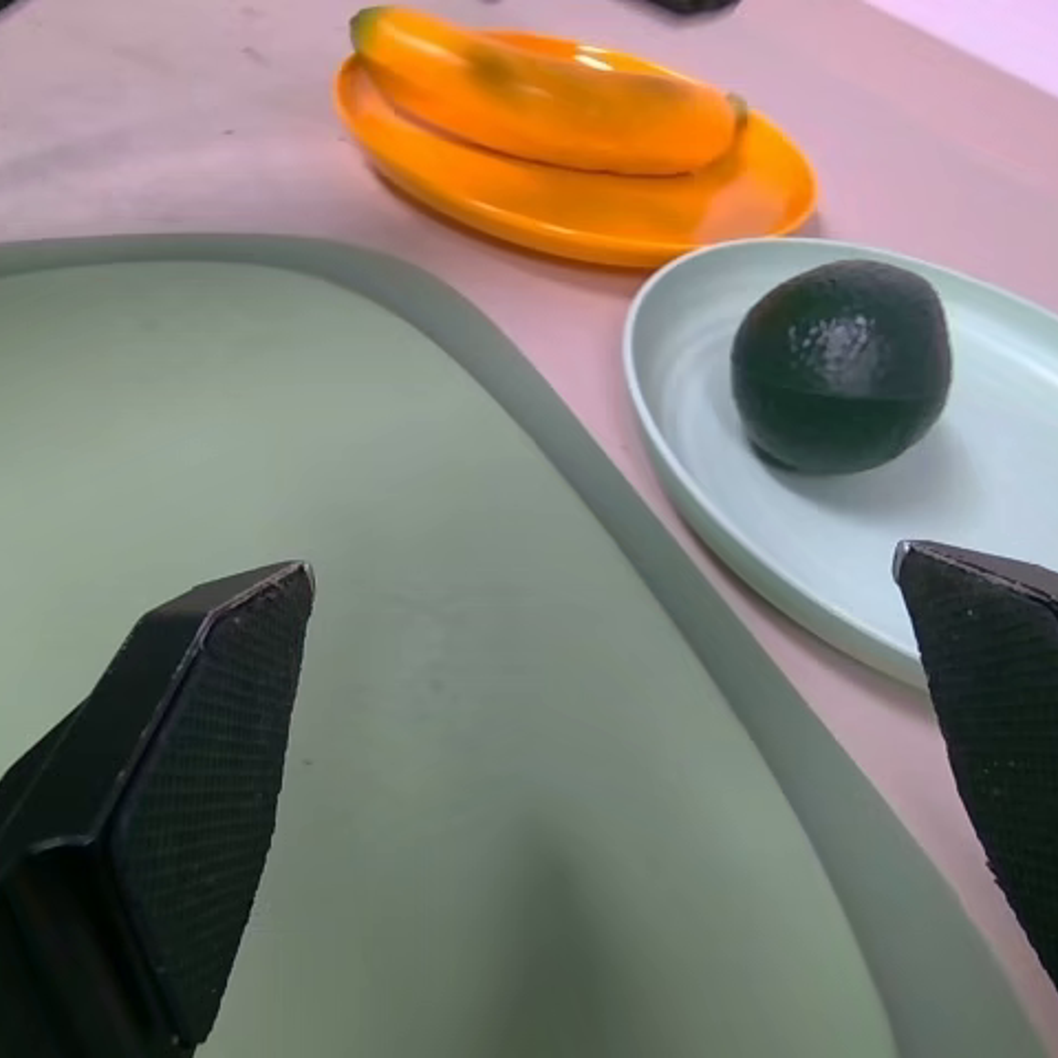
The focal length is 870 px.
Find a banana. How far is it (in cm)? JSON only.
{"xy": [543, 98], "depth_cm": 33.6}
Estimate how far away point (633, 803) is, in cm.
16.8
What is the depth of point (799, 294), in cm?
23.1
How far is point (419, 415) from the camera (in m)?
0.234
